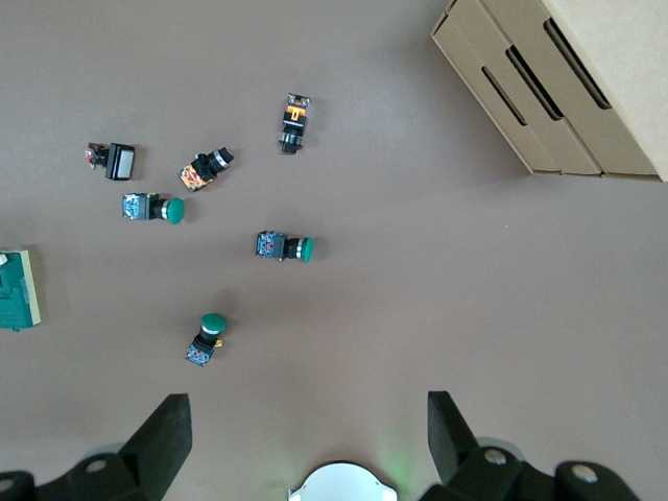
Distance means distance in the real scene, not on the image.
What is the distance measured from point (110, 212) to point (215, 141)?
197 millimetres

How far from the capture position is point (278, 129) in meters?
0.574

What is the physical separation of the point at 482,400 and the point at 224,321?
1.423 feet

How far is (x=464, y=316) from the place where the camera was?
62.6 centimetres

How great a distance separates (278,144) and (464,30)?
27.8cm

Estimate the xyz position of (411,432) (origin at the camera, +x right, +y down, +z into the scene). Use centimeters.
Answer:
(12.6, 30.2, 67.2)

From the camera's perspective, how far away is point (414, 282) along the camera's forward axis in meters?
0.616

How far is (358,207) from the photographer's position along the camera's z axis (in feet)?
1.948

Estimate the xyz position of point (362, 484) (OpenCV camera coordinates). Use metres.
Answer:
(0.043, 0.386, 0.665)

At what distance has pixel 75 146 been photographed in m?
0.587

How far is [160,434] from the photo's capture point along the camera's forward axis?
0.406 ft

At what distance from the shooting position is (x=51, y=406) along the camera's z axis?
682mm

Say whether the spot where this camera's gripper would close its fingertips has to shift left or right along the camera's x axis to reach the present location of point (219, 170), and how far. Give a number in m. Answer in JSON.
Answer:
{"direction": "left", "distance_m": 0.155}

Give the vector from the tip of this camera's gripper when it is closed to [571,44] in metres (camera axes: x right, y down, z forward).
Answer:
(0.196, -0.224, 0.152)

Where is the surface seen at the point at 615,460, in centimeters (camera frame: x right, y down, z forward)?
(46.8, 35.1, 67.2)

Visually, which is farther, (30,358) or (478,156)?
(30,358)

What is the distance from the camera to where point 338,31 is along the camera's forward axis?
1.782 feet

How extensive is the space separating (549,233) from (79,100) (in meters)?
0.708

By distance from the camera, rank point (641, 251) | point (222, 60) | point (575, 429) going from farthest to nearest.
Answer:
point (575, 429) > point (641, 251) > point (222, 60)

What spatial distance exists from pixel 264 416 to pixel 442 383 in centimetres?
29.9

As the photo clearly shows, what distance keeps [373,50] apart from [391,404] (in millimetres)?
539

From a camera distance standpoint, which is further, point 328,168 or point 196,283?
point 196,283

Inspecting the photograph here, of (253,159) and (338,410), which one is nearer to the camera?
(253,159)

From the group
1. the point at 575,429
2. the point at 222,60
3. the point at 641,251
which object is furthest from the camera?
the point at 575,429

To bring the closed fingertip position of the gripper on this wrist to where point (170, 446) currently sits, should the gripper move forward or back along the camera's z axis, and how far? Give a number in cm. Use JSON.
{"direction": "back", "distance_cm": 3.3}

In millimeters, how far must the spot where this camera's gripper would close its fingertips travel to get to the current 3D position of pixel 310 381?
517

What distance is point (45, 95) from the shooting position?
0.572 m
